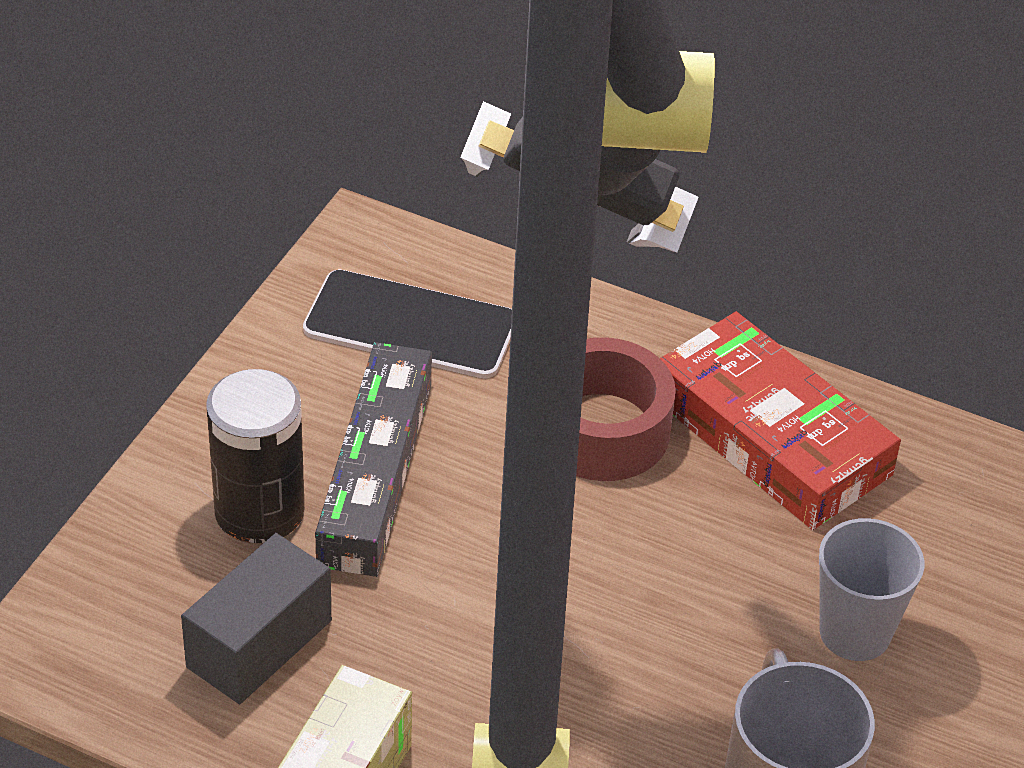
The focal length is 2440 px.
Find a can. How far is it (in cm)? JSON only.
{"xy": [256, 455], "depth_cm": 170.4}
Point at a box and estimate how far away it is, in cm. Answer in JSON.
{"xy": [779, 420], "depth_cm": 182.6}
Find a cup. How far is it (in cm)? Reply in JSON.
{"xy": [868, 572], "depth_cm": 173.3}
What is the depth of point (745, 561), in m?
1.783
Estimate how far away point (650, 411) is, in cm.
181.8
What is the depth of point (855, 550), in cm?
172.1
